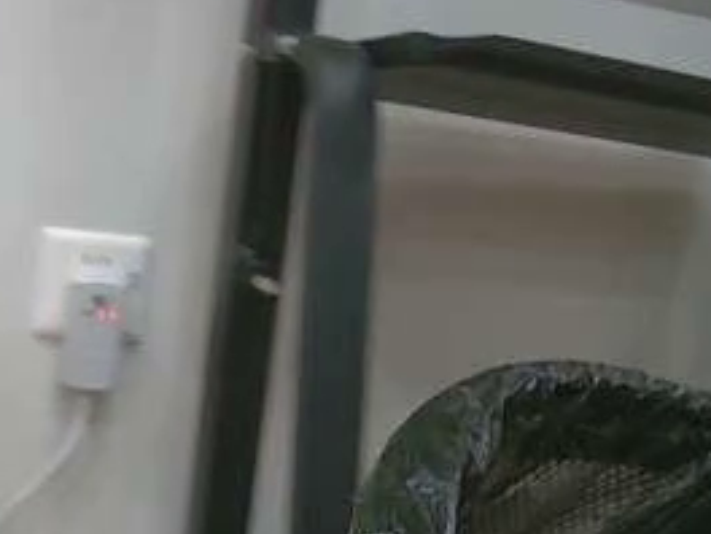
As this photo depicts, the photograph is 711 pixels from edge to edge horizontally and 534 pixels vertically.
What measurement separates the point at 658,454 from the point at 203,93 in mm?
641

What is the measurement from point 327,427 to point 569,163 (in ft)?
1.569

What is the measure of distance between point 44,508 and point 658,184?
64.0cm

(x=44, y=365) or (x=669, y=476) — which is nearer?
(x=669, y=476)

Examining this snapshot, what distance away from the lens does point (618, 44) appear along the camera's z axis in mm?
1000

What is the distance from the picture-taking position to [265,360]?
74.6 centimetres

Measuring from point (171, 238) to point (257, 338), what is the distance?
161 mm

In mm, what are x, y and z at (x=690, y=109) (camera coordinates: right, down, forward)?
(208, -97, 678)

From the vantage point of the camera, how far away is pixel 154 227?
0.852 meters

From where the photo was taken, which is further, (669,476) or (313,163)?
(313,163)

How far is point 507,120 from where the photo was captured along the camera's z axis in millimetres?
897

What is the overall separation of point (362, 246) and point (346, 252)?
0.035ft

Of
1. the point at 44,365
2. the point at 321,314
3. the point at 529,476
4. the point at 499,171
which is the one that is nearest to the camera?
the point at 529,476

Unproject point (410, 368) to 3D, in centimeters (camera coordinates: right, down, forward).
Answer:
(4.9, 9.2, 95.8)

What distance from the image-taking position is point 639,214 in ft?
3.393

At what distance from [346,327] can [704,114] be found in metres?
0.271

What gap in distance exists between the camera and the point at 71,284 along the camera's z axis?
0.819 meters

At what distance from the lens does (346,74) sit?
63.5 centimetres

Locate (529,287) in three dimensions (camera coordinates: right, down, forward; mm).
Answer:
(160, 20, 995)

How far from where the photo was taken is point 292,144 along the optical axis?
73.3cm

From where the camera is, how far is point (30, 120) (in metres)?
0.805

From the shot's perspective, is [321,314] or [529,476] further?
[321,314]

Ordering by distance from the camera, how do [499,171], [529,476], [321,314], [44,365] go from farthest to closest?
[499,171] → [44,365] → [321,314] → [529,476]
